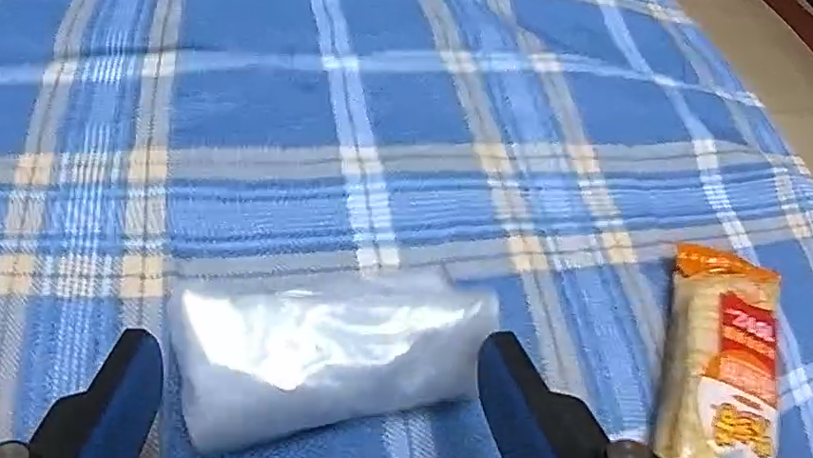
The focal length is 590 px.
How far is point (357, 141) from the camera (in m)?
0.190
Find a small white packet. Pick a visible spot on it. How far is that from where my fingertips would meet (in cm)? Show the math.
Where the fingertips would meet: at (325, 340), depth ≈ 13.1 cm
Small white packet: at (310, 355), depth ≈ 11.8 cm
Ahead = object depth − fingertip depth = 11.8 − 13.1 = -1.3 cm
Right of the fingertips ≈ -0.3 cm
Down from the fingertips ≈ 0.0 cm
Distance = √(ahead² + right² + down²) = √((-1.3)² + (-0.3)² + 0.0²) = 1.3 cm
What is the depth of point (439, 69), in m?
0.216
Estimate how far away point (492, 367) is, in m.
0.108
